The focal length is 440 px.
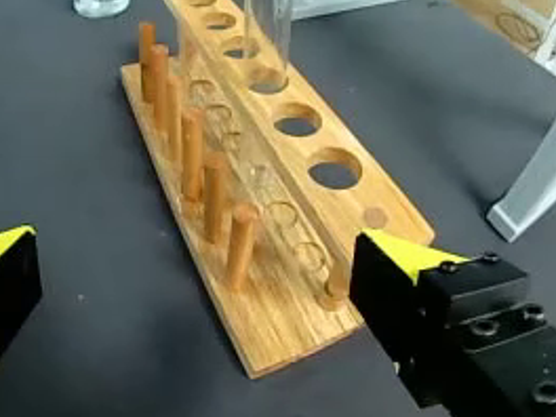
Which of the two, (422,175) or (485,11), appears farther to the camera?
(485,11)

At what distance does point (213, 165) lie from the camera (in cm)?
18.3

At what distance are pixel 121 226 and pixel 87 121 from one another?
98mm

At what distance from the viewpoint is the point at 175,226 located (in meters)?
0.249

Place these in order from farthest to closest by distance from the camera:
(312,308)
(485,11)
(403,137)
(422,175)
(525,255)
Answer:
(485,11)
(403,137)
(422,175)
(525,255)
(312,308)

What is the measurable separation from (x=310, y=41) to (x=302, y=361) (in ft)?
0.926

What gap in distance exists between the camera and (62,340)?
0.197 meters

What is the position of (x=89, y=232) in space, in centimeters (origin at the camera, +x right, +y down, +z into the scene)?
(-10.5, 1.8, 23.7)

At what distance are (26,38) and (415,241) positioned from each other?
1.245 feet

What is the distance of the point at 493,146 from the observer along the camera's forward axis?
315mm

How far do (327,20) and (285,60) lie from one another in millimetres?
253

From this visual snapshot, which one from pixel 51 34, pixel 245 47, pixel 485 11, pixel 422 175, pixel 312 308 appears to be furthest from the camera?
pixel 485 11

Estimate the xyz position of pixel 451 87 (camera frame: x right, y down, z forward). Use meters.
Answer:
(0.153, -0.094, 0.355)

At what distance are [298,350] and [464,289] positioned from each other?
0.133 meters

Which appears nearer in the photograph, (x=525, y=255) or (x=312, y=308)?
(x=312, y=308)

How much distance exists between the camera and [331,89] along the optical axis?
1.113 feet

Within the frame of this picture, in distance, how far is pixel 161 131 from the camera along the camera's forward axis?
27.1 cm

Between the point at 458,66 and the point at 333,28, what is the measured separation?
0.415 feet

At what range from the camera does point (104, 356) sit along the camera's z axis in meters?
0.196

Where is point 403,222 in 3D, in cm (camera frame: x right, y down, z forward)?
(4.5, 0.7, 15.8)

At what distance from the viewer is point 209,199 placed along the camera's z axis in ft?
0.653

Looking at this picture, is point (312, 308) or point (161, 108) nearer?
point (312, 308)

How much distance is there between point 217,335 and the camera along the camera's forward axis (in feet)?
0.697
